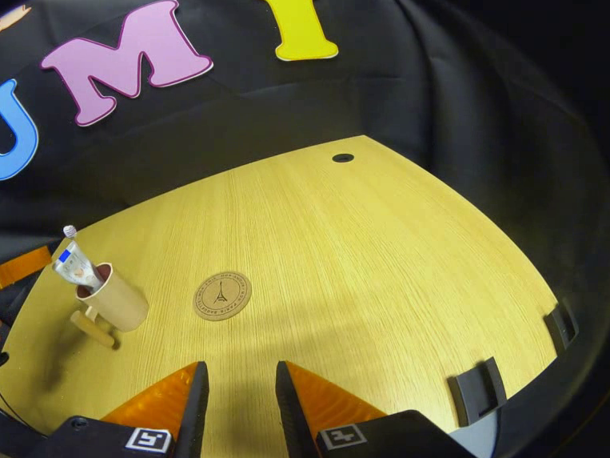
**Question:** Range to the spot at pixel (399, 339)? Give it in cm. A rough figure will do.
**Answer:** 25 cm

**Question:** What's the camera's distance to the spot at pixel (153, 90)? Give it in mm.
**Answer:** 456 mm

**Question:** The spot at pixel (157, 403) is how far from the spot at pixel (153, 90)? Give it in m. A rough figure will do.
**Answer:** 0.67 m

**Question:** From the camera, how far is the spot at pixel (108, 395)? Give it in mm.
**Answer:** 201 mm

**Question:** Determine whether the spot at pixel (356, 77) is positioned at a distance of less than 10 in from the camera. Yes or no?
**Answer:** no

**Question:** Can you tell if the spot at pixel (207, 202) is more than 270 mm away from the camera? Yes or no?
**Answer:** yes

